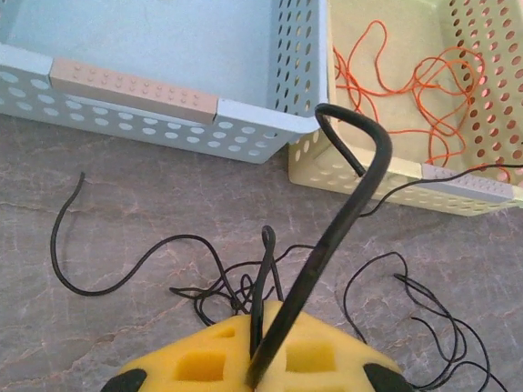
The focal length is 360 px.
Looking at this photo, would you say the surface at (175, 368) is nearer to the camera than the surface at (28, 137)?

yes

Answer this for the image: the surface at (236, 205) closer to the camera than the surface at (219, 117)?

no

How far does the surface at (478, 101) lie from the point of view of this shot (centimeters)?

It's 35.8cm away.

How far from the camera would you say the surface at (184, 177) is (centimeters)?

I'd estimate 25.5cm.

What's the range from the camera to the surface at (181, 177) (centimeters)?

I'd say 25.5cm.

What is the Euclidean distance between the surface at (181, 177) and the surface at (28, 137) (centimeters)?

10.1cm

